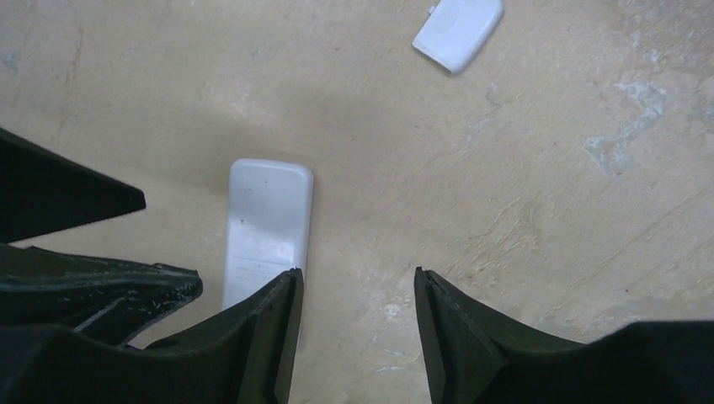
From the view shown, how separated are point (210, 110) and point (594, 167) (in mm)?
253

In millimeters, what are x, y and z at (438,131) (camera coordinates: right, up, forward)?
(47, 48, 233)

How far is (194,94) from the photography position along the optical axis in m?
0.251

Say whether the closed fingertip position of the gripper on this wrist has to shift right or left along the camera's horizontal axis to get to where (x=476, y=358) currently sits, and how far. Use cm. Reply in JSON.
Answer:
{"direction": "right", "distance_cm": 2.3}

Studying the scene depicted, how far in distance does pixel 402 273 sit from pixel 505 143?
107 millimetres

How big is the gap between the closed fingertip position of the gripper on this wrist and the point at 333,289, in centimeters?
11.2

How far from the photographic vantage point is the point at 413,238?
9.57 inches

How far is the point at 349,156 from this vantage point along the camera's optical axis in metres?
0.242

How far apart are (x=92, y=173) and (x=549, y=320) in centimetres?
27.6

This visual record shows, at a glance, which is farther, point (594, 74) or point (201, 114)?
point (201, 114)

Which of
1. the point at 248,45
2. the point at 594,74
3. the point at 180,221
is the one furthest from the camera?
the point at 180,221

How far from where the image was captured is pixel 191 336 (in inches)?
3.00

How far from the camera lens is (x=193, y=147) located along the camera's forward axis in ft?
0.838

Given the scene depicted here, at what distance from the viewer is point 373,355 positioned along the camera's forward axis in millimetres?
257

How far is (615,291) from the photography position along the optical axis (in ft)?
0.757

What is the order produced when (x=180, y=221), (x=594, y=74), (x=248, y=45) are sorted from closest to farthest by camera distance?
1. (x=594, y=74)
2. (x=248, y=45)
3. (x=180, y=221)

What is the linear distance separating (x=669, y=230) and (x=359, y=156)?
198 millimetres

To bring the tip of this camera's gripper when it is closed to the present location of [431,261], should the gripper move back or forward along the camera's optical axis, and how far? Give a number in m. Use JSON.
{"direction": "forward", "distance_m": 0.095}

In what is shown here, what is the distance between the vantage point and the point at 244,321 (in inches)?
3.40

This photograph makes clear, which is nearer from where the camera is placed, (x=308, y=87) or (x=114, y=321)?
(x=114, y=321)

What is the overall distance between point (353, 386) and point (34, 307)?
202 mm

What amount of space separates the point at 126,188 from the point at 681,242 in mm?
324

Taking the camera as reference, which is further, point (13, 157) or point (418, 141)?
point (418, 141)

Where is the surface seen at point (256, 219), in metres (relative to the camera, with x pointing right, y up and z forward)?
(-0.069, -0.008, 0.236)

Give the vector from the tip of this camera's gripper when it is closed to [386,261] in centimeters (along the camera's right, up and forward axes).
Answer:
(1.7, -1.0, 9.9)

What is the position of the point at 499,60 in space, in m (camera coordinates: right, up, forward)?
(0.084, 0.090, 0.223)

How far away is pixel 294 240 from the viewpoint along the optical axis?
0.768ft
